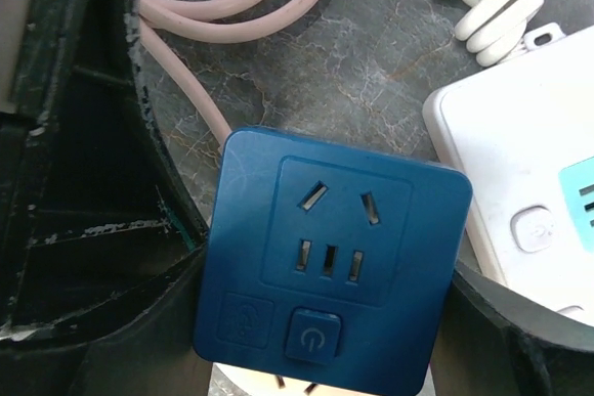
Prompt: Tapping the white power strip on its right edge sends it which way, toward the centre or away from the centre of the image?
Response: toward the centre

Prompt: With 12 o'clock as straight ahead, which is closer to the direction of the white power strip for a viewer in front of the camera looking back at it: 9 o'clock or 3 o'clock?
Response: 9 o'clock

Prompt: If you swept your eyes down from the top edge of the picture, which of the blue cube plug or the white power strip would you come to first?
Response: the white power strip

